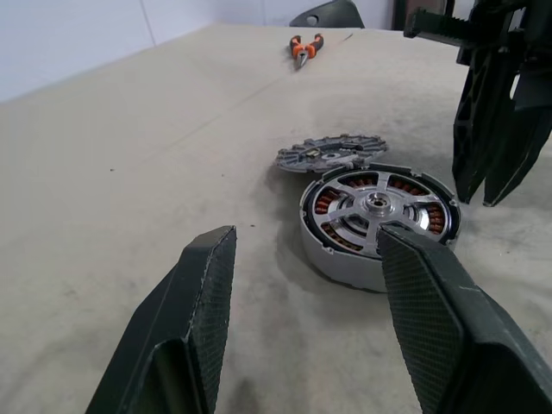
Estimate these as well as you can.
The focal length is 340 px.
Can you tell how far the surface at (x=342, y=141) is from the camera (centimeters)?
Around 28.4cm.
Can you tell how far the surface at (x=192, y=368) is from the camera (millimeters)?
62mm or so.
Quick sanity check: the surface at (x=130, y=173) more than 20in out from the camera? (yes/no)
No
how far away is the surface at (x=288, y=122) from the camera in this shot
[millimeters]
The surface at (x=288, y=122) sits about 380mm away.
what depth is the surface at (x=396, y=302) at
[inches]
Around 3.7in.
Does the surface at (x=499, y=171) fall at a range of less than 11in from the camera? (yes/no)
Yes
